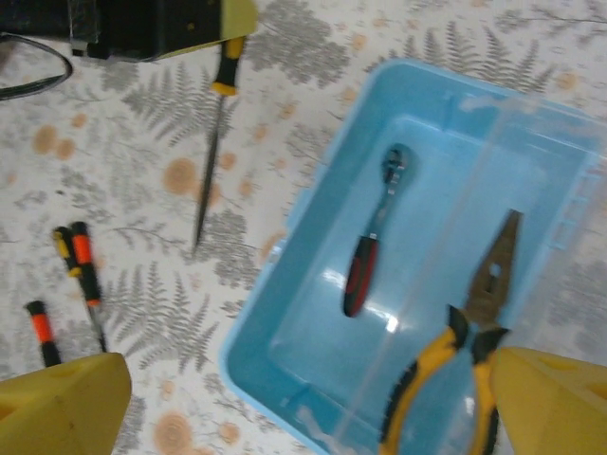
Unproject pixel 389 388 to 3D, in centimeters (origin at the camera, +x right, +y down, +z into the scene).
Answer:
(6.6, 12.7, 29.2)

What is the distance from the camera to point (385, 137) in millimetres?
331

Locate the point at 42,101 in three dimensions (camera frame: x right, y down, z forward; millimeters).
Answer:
(-346, -164, 479)

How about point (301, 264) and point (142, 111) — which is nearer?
point (301, 264)

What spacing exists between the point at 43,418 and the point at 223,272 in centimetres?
29.2

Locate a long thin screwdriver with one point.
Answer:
[211,161]

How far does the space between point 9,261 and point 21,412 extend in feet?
1.59

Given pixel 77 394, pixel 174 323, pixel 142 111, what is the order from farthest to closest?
pixel 142 111, pixel 174 323, pixel 77 394

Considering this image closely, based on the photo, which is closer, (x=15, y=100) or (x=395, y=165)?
(x=395, y=165)

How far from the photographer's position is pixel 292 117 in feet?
1.20

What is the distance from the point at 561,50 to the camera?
0.31 m

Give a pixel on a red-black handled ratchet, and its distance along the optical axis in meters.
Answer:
(373, 242), 0.299 meters

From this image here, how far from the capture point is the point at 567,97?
0.30 meters

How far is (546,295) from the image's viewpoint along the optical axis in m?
0.27

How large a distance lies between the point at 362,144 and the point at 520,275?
6.17 inches

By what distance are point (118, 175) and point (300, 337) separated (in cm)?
27.6

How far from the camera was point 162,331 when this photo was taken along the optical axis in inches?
14.20

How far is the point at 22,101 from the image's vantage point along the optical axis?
0.49 meters

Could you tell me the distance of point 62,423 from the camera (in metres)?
0.07
